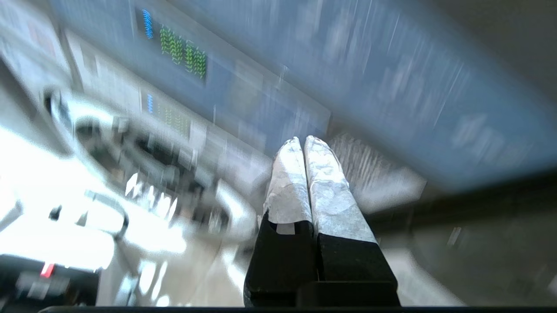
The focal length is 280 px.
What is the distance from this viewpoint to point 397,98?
197 mm

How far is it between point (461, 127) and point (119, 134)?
60.2 centimetres

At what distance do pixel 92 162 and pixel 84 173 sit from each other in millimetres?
465

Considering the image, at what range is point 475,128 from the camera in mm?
194

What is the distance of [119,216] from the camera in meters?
1.129

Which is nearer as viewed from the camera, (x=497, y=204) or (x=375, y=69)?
(x=375, y=69)

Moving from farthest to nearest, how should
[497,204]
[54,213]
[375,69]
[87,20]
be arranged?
[54,213]
[497,204]
[87,20]
[375,69]

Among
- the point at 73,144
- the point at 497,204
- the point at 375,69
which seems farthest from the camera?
the point at 73,144

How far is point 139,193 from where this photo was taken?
0.852 metres

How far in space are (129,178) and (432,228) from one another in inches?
29.87

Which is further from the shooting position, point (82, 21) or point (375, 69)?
point (82, 21)

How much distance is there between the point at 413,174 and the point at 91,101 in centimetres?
44.6

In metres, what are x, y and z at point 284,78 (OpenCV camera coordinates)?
(0.004, -0.061, 0.221)

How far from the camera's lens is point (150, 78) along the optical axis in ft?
0.972

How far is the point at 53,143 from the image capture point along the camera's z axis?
95.0cm

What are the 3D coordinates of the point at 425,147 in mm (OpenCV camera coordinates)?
(117, -8, 228)

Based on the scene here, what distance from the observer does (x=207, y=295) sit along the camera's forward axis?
3.777 feet

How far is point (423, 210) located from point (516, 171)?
0.555 feet

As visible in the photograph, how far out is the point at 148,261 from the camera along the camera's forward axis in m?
1.114

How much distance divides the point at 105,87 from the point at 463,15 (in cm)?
38.5

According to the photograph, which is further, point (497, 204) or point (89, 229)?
point (89, 229)

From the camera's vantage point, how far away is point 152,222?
3.826 ft

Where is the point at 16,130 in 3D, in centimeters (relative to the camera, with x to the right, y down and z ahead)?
(-88.6, -9.0, 95.1)
